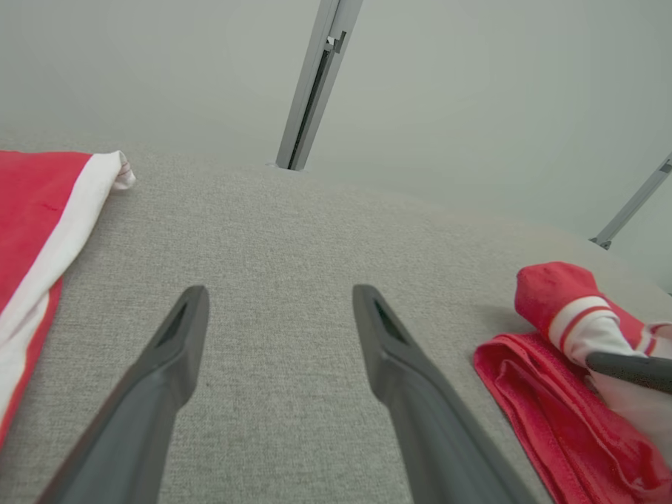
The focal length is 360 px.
### Give me the difference in range between the surface at <539, 68> and the surface at <209, 275>, the first being farther. Measure in cm.
61.2

### Give me the difference in range between the surface at <481, 195> and the surface at <384, 115>, the first being farther. Measure in cm.
20.6

### Give me the difference in range between the surface at <574, 172> and the surface at <575, 371>, the first being farther. Measure in cm.
80.5

